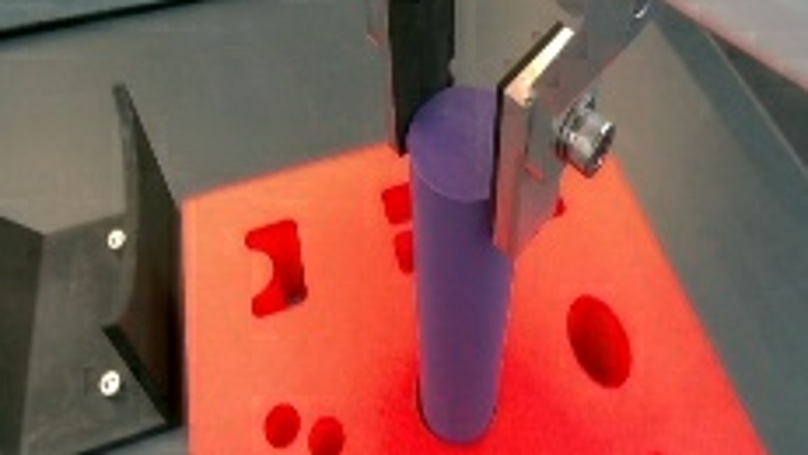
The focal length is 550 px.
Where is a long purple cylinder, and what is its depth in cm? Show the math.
Pixel: (463, 281)
Edge pixels: (419, 267), (509, 263)
Span in pixels = sqrt((509 - 419)**2 + (267 - 263)**2) = 90 px
Physical span ~ 2.8 cm
Distance = focal length * physical span / span in pixels = 550 * 2.8 / 90 = 17.1 cm
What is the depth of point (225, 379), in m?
0.239
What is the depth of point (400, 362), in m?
0.244
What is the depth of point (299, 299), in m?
0.315
